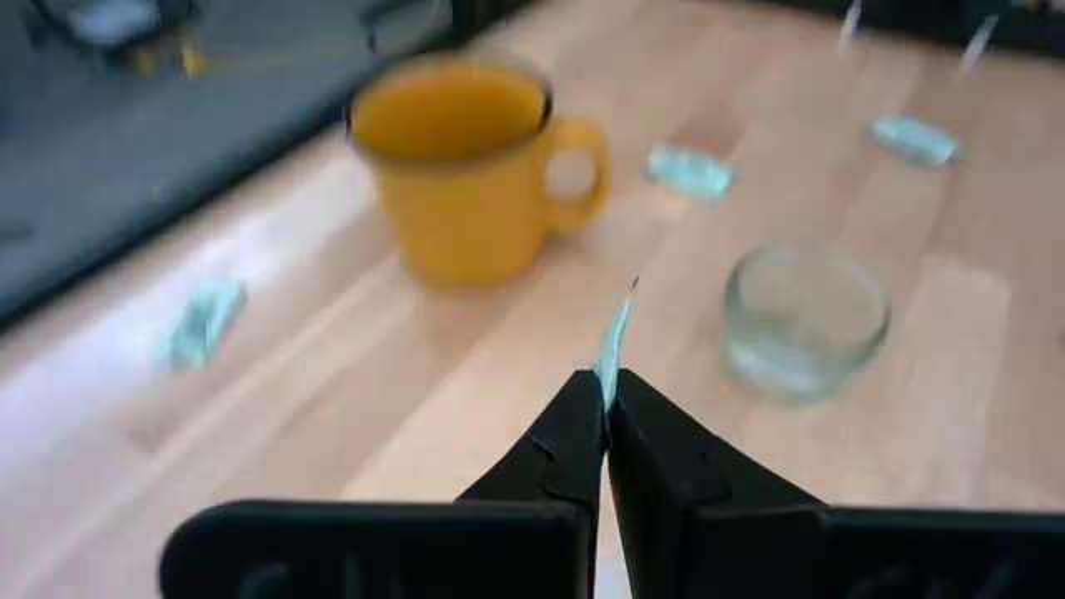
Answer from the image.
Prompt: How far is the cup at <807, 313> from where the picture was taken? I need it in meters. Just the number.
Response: 0.29

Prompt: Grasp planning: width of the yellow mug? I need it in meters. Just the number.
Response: 0.11

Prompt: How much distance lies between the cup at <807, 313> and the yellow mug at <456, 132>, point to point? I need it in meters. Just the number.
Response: 0.23

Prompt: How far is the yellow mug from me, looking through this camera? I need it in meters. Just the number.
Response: 0.34

